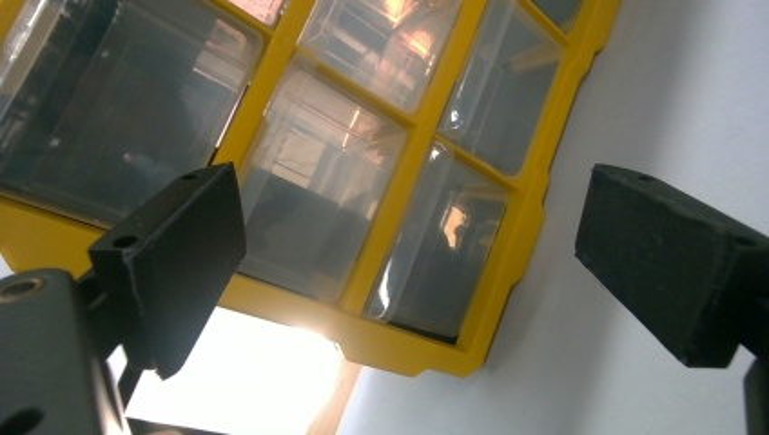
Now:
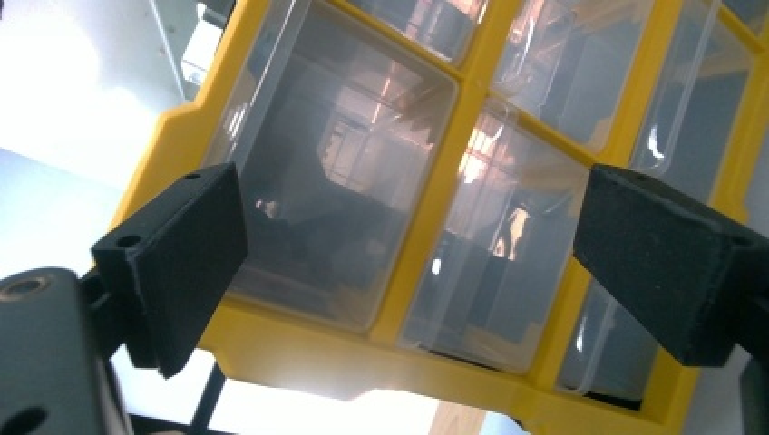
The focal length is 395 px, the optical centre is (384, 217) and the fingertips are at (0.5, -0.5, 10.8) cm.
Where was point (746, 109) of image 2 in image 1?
[556, 94]
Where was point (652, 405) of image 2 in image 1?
[463, 338]
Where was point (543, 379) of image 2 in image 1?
[349, 306]
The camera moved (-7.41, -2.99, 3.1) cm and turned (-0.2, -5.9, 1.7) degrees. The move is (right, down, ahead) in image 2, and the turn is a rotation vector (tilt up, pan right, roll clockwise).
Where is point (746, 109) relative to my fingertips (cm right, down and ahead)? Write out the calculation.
In image 1: (556, 94)
Lens distortion: small
With the camera's turn undone = (556, 94) rotated by (0.2, 5.9, -1.7) degrees = (603, 80)
Shift in x = 603 − 746 = -143 px
Pixels from centre = 603 − 384 = 219 px
Depth = (focal length × move right − pixels from centre × move ahead) / shift = (395 × (-7.41) − 219 × 3.1) / (-143) = (-2926.95 − 678.9) / (-143) = -3605.85 / (-143) = 25.2 cm
Right of the camera ≈ 23.3 cm
Down from the camera ≈ -7.0 cm
Offset = (right, down, depth) − fingertips = (23.3, -7.0, 25.2) − (0.5, -0.5, 10.8) = (22.8, -6.5, 14.4) cm
If I closed now, would that point be between the fingertips? no
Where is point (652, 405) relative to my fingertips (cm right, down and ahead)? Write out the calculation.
In image 1: (463, 338)
Lens distortion: small
With the camera's turn undone = (463, 338) rotated by (0.2, 5.9, -1.7) degrees = (510, 337)
Shift in x = 510 − 652 = -142 px
Pixels from centre = 510 − 384 = 126 px
Depth = (focal length × move right − pixels from centre × move ahead) / shift = (395 × (-7.41) − 126 × 3.1) / (-142) = (-2926.95 − 390.6) / (-142) = -3317.55 / (-142) = 23.4 cm
Right of the camera ≈ 16.1 cm
Down from the camera ≈ 11.3 cm
Offset = (right, down, depth) − fingertips = (16.1, 11.3, 23.4) − (0.5, -0.5, 10.8) = (15.6, 11.8, 12.6) cm
If I closed now, would that point be between the fingertips? no
